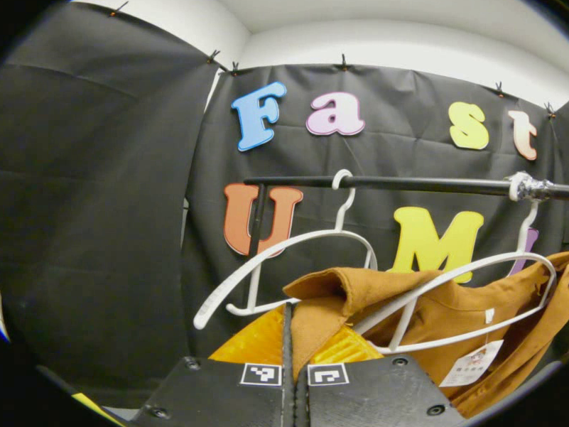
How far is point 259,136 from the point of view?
816 mm

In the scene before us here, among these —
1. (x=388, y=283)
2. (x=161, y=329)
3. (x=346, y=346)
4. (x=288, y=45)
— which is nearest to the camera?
(x=346, y=346)

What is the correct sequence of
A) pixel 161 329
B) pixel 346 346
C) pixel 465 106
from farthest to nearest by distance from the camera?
pixel 161 329
pixel 465 106
pixel 346 346

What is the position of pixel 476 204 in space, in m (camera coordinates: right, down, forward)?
(0.635, -0.027, 0.566)

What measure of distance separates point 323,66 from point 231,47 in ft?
3.608

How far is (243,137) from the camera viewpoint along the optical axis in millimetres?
839

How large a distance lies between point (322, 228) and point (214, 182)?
1.495 ft

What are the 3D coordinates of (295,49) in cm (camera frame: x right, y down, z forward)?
(4.9, -132.7, 124.1)

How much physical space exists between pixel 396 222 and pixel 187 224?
788mm

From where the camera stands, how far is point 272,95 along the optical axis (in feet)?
2.649

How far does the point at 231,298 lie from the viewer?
33.74 inches

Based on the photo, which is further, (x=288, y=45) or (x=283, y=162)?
(x=288, y=45)

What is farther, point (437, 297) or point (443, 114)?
point (443, 114)

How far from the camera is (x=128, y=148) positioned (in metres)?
0.613

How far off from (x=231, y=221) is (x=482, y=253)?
917mm

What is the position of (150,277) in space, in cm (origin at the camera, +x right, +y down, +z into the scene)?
(-50.7, 27.4, 72.4)

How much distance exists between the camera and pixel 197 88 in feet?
2.576

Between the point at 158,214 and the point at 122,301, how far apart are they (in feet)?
1.336

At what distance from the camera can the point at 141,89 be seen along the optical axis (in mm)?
575

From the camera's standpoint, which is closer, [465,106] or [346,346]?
[346,346]

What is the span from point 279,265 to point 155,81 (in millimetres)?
894

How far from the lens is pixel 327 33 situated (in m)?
1.160

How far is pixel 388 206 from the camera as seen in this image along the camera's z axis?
677 millimetres
